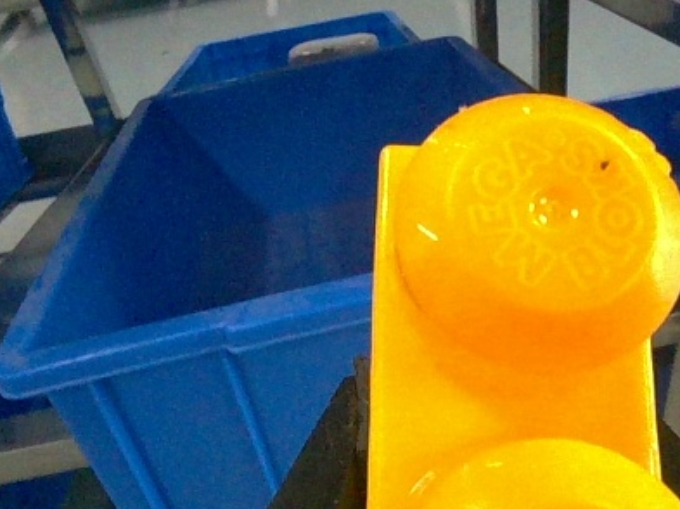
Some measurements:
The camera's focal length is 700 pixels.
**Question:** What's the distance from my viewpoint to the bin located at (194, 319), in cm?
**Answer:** ~36.2cm.

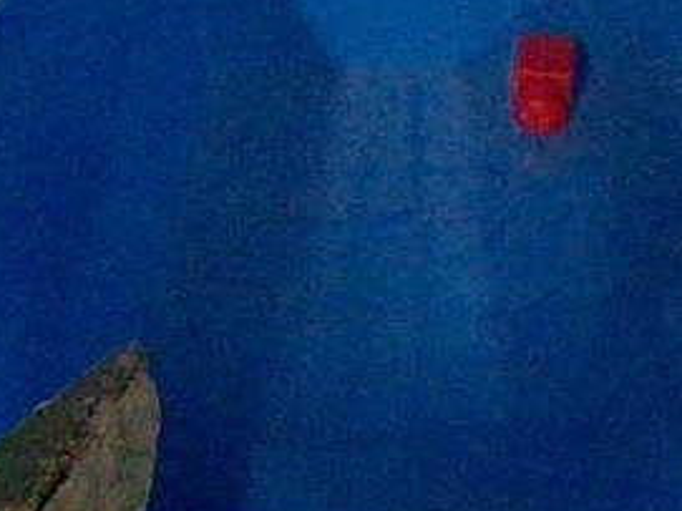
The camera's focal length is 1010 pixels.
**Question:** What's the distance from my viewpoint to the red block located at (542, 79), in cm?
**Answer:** ~52.3cm.

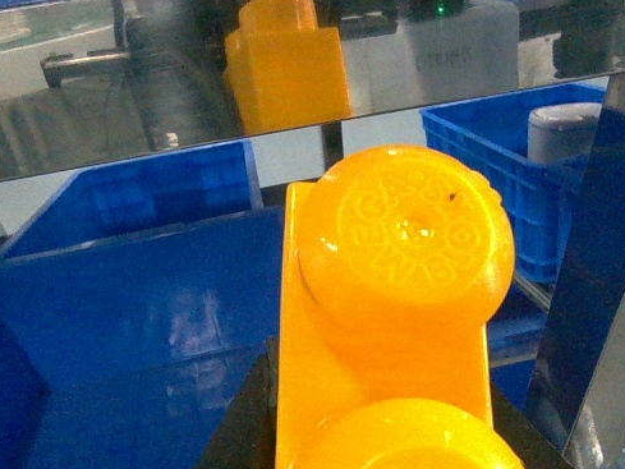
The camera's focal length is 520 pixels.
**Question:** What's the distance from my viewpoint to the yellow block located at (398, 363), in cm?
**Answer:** ~6.8cm.

